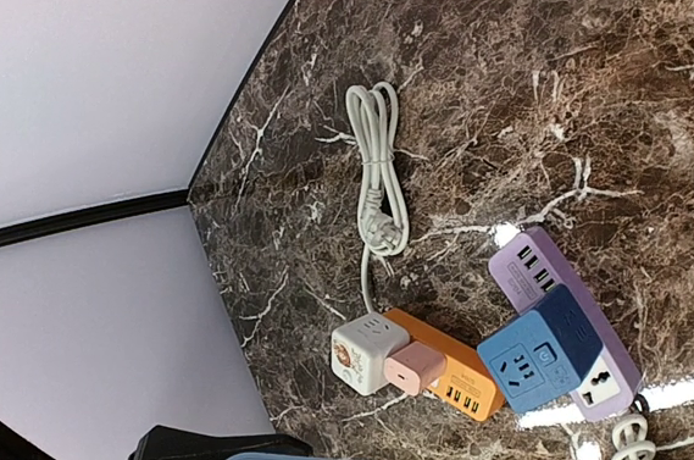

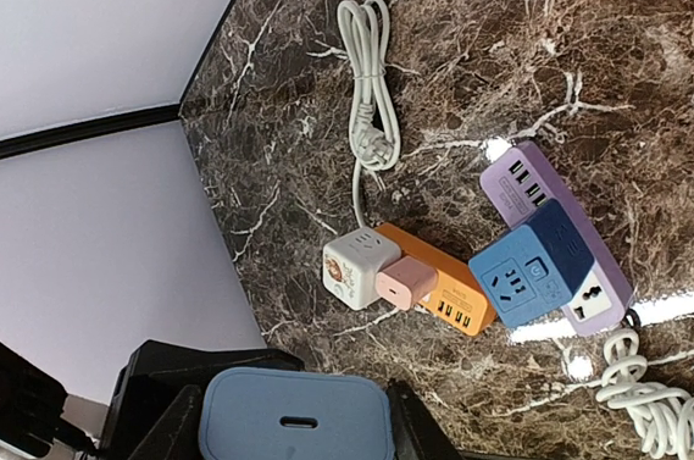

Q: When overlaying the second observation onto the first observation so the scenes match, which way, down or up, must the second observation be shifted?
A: Down
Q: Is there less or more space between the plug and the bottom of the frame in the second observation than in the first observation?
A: More
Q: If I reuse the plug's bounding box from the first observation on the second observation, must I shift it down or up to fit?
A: Up
